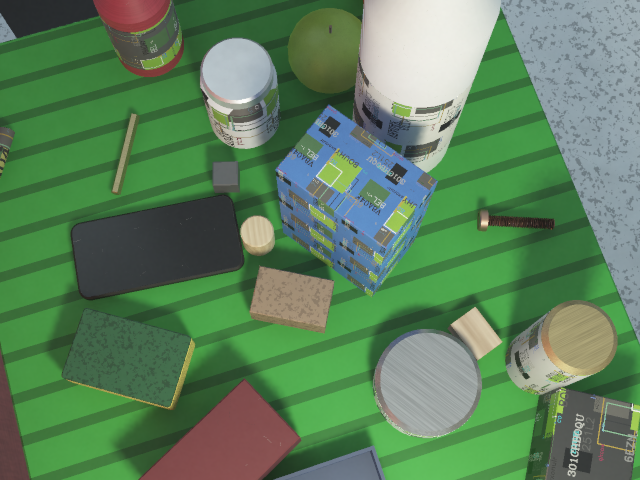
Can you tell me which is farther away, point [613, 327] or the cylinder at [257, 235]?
The cylinder at [257, 235]
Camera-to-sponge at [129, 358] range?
73.0 cm
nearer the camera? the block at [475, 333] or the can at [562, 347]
The can
